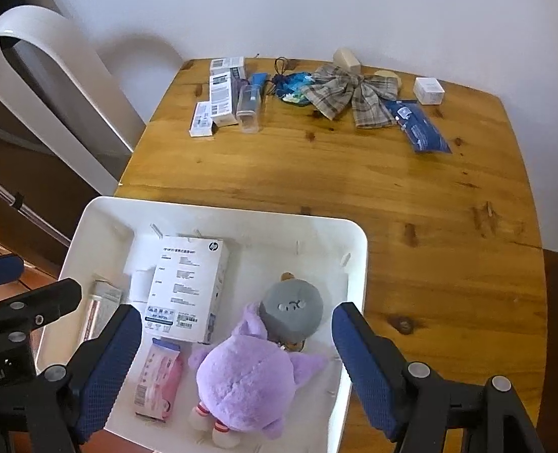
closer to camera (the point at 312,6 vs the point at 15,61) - The point at 312,6
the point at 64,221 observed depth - 71 centimetres
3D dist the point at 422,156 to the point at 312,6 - 31 centimetres
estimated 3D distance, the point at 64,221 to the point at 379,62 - 86 centimetres
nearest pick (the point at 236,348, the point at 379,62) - The point at 236,348
